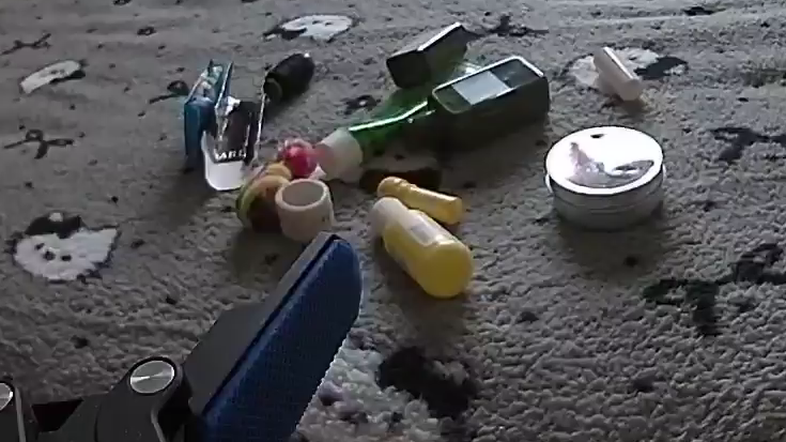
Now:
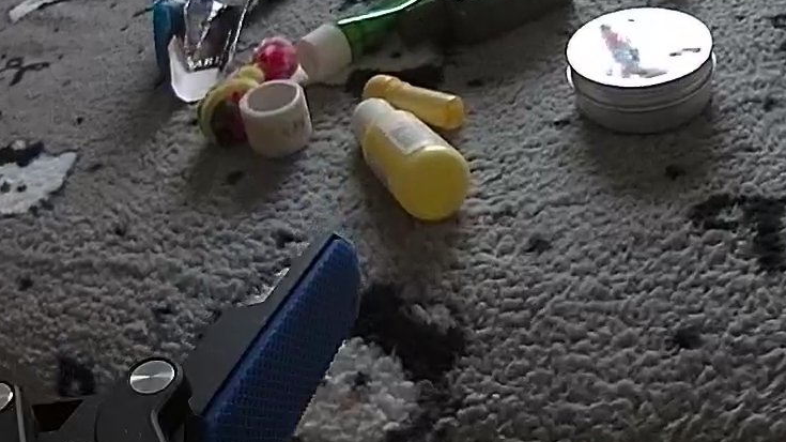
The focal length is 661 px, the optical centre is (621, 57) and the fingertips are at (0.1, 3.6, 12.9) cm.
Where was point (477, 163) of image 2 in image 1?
[476, 252]
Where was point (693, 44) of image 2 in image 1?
[647, 157]
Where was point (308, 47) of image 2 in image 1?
[326, 150]
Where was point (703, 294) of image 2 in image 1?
[654, 353]
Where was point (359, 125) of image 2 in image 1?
[378, 220]
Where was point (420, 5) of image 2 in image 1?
[419, 116]
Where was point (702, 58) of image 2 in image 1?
[654, 170]
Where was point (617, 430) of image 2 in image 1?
out of view
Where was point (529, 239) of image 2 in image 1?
[521, 312]
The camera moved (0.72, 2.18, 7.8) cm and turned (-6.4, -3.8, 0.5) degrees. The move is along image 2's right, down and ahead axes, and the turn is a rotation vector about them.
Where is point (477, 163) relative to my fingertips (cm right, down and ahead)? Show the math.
Match in image 1: (476, 252)
Lens distortion: too large to triangulate
Estimated depth: about 28.4 cm
Right of the camera: about -6.4 cm
Down from the camera: about 4.7 cm
Offset = (right, down, depth) - fingertips = (-6.4, 4.7, 28.4) - (0.1, 3.6, 12.9) = (-6.5, 1.1, 15.5) cm
Would the fingertips close on that exact spot? no
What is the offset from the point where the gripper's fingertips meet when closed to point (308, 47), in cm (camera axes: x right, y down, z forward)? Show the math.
Match in image 1: (326, 150)
Lens distortion: significant, but it mostly cancels in the depth
Without the rotation = (326, 150) rotated by (6.4, 3.8, -0.5) degrees = (380, 76)
Disparity in x = 380 - 308 = 72 px
Pixels from centre = 380 - 621 = -241 px
Depth = (focal length * move right - pixels from centre * move ahead) / disparity = (661 * 0.72 - (-241) * 7.8) / 72 = (475.92 - (-1879.8)) / 72 = 2355.72 / 72 = 32.7 cm
Right of the camera: about -16.8 cm
Down from the camera: about -0.5 cm
Offset = (right, down, depth) - fingertips = (-16.8, -0.5, 32.7) - (0.1, 3.6, 12.9) = (-16.9, -4.1, 19.8) cm
Would the fingertips close on that exact spot? no
